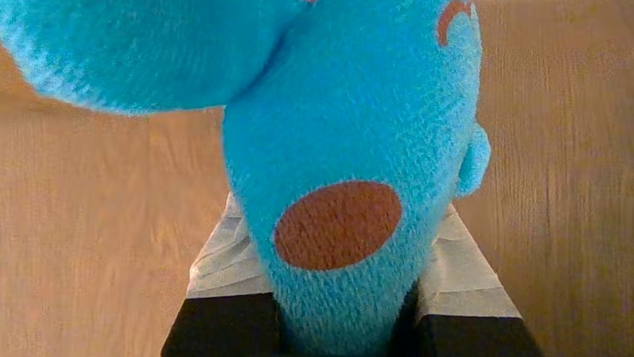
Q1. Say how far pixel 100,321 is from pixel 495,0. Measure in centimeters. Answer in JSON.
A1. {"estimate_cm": 69.7}

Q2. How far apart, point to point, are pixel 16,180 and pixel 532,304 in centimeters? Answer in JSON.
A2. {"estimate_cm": 73.1}

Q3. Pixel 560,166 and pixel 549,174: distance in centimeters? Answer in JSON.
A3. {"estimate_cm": 1.7}

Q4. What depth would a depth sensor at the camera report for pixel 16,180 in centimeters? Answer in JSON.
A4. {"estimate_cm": 61.5}

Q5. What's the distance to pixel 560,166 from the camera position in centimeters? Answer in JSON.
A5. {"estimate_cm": 59.3}

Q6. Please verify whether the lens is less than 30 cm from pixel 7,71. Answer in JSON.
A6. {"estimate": false}

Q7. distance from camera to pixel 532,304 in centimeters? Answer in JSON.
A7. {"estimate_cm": 59.2}

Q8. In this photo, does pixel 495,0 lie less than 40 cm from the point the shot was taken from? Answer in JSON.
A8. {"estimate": false}

